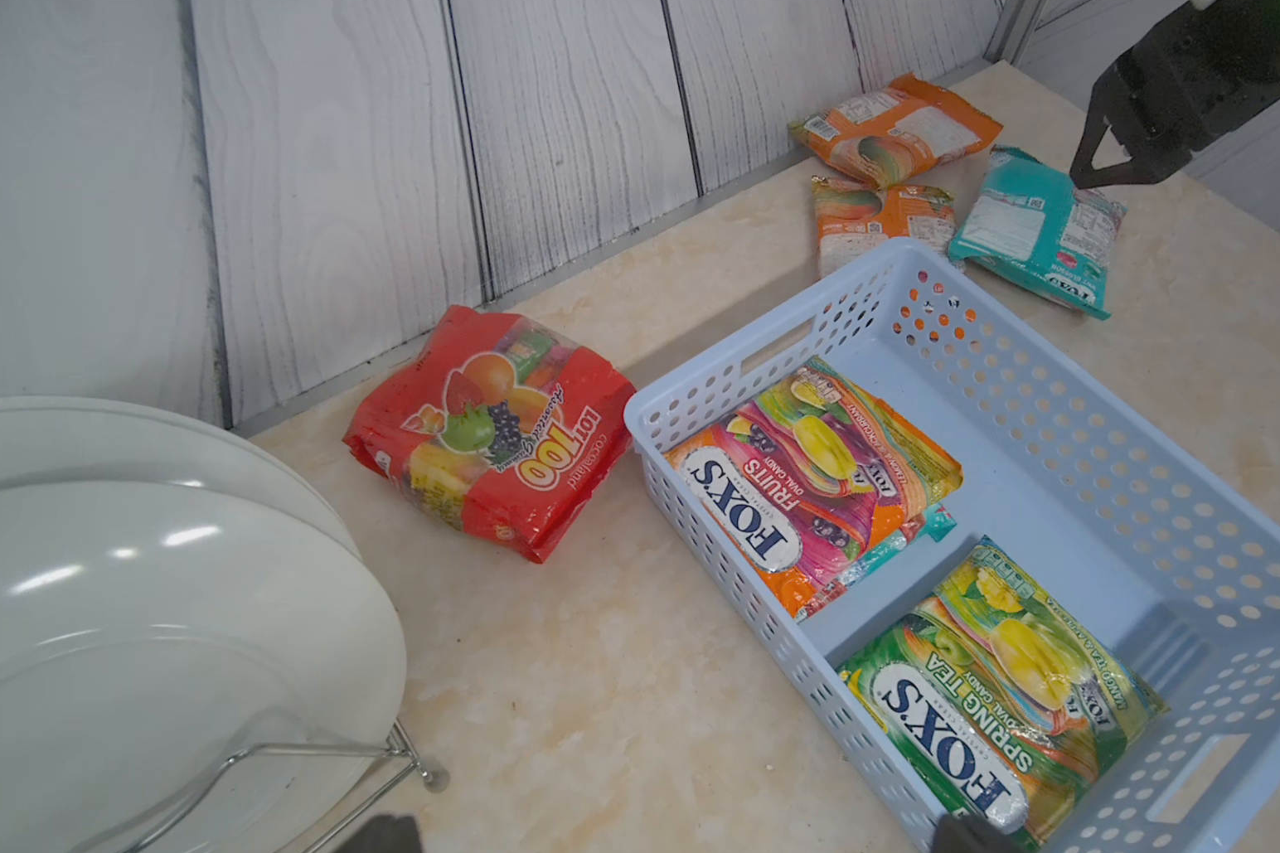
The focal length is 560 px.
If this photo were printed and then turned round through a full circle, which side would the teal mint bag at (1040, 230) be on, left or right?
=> right
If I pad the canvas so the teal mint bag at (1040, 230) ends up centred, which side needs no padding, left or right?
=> left
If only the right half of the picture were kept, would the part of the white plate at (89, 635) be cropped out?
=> yes
